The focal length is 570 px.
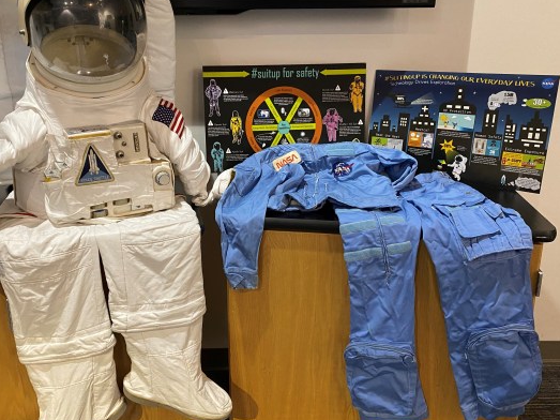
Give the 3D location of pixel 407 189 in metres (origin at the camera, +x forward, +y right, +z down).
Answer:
(1.35, 0.30, -0.05)

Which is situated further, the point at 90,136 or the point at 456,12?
the point at 456,12

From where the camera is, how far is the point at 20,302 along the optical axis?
1.11m

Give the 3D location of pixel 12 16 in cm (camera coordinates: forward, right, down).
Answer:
(120, -58, -42)

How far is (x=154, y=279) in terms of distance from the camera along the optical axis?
117 centimetres

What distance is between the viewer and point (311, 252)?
48.6 inches

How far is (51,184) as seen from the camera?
1.13 meters

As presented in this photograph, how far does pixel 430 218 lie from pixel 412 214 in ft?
0.12

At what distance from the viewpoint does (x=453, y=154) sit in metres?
1.47

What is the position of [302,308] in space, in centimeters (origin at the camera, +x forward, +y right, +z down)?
(129, 5, 22)

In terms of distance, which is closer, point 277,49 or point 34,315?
point 34,315

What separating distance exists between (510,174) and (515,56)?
334 mm

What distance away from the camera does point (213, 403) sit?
1.26 m

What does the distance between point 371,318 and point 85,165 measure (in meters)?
0.67

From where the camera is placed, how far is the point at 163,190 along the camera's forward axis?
1219 millimetres

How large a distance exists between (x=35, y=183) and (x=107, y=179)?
0.54 feet

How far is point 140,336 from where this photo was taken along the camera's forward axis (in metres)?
1.20

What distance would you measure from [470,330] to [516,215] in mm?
258

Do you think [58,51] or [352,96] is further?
[352,96]

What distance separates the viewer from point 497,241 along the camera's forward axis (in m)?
1.16

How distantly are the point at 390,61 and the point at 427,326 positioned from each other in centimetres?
70
